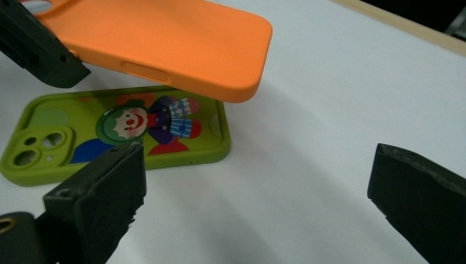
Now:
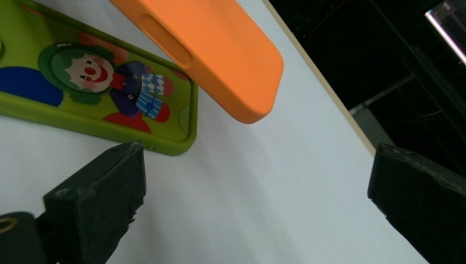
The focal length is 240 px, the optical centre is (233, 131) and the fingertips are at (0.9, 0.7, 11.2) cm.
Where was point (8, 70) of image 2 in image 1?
[80, 147]
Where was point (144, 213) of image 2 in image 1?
[197, 226]
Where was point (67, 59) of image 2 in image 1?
[113, 121]
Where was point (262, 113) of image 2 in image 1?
[250, 86]
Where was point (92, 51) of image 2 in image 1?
[128, 106]
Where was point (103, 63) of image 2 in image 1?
[138, 111]
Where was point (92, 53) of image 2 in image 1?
[128, 107]
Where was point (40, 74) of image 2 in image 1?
[98, 140]
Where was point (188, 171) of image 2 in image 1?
[232, 171]
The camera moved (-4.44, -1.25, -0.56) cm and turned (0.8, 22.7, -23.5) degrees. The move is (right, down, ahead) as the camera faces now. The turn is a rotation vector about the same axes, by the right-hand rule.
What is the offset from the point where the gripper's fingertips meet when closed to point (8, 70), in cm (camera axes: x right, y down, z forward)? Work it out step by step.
Match in image 1: (80, 147)
Lens distortion: small
Corrected for the turn = (80, 147) rotated by (-0.8, -22.7, 23.5) degrees = (-99, 41)
Shift in x = -99 - 8 = -107 px
Pixels from centre = -99 - 233 = -332 px
Depth = (focal length * move right - pixels from centre * move ahead) / shift = (240 * (-4.44) - (-332) * (-0.56)) / (-107) = (-1065.6 - 185.92) / (-107) = -1251.52 / (-107) = 11.7 cm
Right of the camera = (x - centre x) * depth / focal length = (8 - 233) * 11.7 / 240 = -11.0 cm
Down from the camera = (y - centre y) * depth / focal length = (70 - 131) * 11.7 / 240 = -3.0 cm
Offset = (right, down, depth) - fingertips = (-11.0, -3.0, 11.7) - (0.9, 0.7, 11.2) = (-11.9, -3.7, 0.5) cm
If I closed now, would that point be between the fingertips? no
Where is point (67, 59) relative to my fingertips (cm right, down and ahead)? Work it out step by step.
Match in image 1: (113, 121)
Lens distortion: small
Corrected for the turn = (113, 121) rotated by (-0.8, -22.7, 23.5) degrees = (-20, 34)
Shift in x = -20 - 67 = -87 px
Pixels from centre = -20 - 233 = -253 px
Depth = (focal length * move right - pixels from centre * move ahead) / shift = (240 * (-4.44) - (-253) * (-0.56)) / (-87) = (-1065.6 - 141.68) / (-87) = -1207.28 / (-87) = 13.9 cm
Right of the camera = (x - centre x) * depth / focal length = (67 - 233) * 13.9 / 240 = -9.6 cm
Down from the camera = (y - centre y) * depth / focal length = (59 - 131) * 13.9 / 240 = -4.2 cm
Offset = (right, down, depth) - fingertips = (-9.6, -4.2, 13.9) - (0.9, 0.7, 11.2) = (-10.5, -4.9, 2.7) cm
If I closed now, would that point be between the fingertips? no
